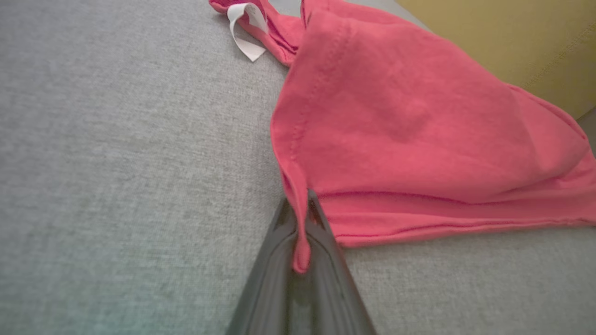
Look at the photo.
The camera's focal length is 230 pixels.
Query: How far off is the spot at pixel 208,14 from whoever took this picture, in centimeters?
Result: 17.1 cm
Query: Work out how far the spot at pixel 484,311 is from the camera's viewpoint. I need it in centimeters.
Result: 9.8 cm
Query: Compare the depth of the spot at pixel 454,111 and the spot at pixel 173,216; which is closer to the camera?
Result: The spot at pixel 173,216
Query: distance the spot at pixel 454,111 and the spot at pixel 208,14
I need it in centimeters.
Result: 18.5 cm
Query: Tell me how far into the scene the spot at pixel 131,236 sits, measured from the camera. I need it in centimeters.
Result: 7.2 cm
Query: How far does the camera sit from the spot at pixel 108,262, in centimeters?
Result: 6.6 cm
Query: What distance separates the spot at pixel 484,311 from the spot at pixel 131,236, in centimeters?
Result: 14.6 cm
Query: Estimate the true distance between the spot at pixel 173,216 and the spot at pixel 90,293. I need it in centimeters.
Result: 3.0 cm
